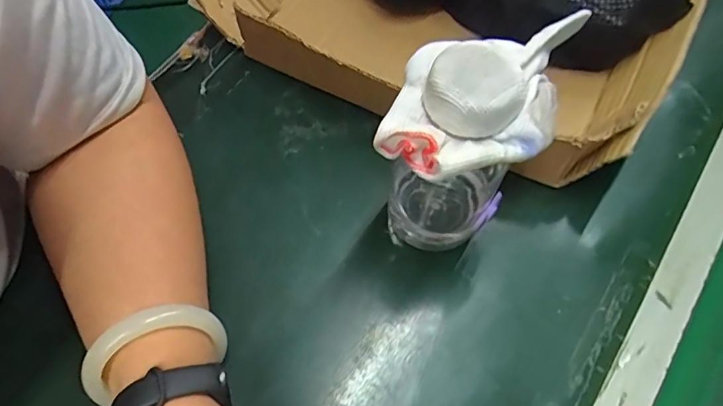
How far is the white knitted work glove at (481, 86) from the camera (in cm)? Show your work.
Endpoints: (376, 150), (590, 12)
Physical span ≈ 12.4 cm
Span in pixels = √((590 - 376)² + (150 - 12)²) = 255 px
Focal length ≈ 500 px
Distance from the camera = focal length × physical span / span in pixels = 500 × 12.4 / 255 = 24.3 cm
